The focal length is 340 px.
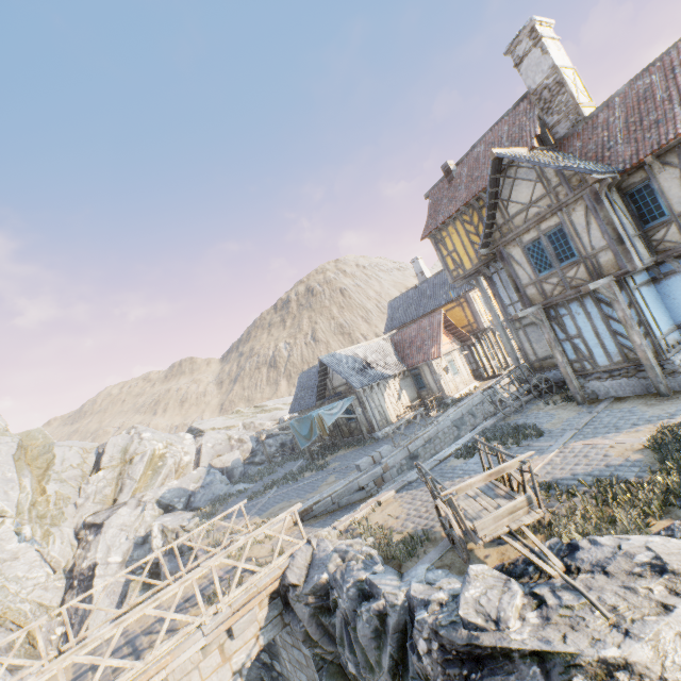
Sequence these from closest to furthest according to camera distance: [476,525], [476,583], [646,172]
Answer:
[476,583]
[476,525]
[646,172]

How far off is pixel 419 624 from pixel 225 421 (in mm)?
40373

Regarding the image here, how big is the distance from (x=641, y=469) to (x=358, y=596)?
6709 millimetres

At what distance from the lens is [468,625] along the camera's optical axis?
497 centimetres

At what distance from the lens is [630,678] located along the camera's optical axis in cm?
369

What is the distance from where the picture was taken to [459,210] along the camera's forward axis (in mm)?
16922

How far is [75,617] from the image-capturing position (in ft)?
58.9

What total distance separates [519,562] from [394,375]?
18362 mm

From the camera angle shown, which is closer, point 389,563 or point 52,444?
point 389,563

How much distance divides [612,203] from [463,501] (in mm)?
10498

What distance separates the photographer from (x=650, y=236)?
1095cm

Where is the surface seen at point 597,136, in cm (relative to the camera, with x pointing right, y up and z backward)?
(930, 738, -1233)

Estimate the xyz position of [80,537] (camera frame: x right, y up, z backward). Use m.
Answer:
(-16.49, -12.51, -21.58)

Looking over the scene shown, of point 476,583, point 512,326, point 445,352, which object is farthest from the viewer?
point 445,352

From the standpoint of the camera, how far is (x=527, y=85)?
14492mm

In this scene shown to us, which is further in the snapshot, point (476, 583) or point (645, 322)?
point (645, 322)

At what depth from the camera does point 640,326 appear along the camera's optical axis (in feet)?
36.4

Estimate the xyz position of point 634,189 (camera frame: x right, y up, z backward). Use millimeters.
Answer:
(9478, 4850, -10969)

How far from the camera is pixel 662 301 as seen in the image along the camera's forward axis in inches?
459

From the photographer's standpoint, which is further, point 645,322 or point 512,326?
point 512,326

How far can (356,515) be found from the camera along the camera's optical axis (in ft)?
35.4

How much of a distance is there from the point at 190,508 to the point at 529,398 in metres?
21.3

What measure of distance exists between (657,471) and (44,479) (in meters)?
33.0
